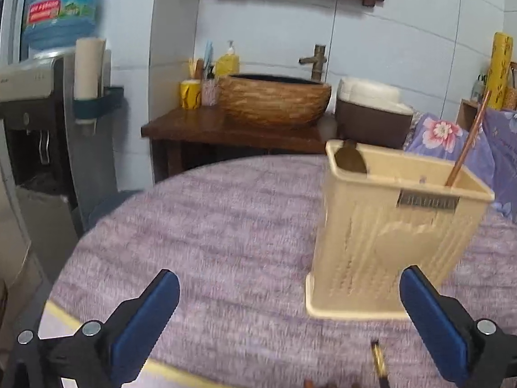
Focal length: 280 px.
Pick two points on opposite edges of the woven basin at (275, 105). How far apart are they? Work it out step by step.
True span ≈ 36.0 cm
Edge pixels: (215, 98), (328, 103)
Span in pixels = √((328 − 215)² + (103 − 98)²) = 113 px
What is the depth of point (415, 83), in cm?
110.7
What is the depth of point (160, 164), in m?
0.921
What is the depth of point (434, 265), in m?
0.217
